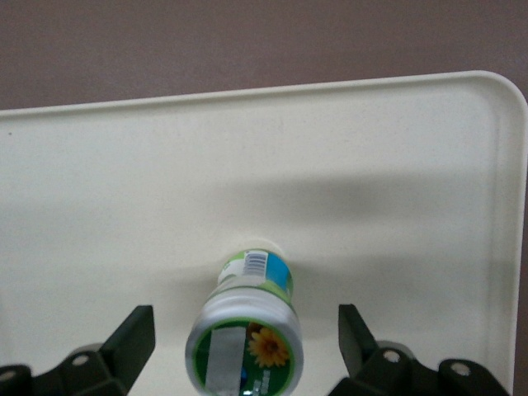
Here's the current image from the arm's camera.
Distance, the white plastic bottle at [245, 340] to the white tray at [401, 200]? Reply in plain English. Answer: Estimated: 13.7 centimetres.
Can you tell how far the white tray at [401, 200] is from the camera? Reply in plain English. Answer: Somewhere near 21.2 centimetres.
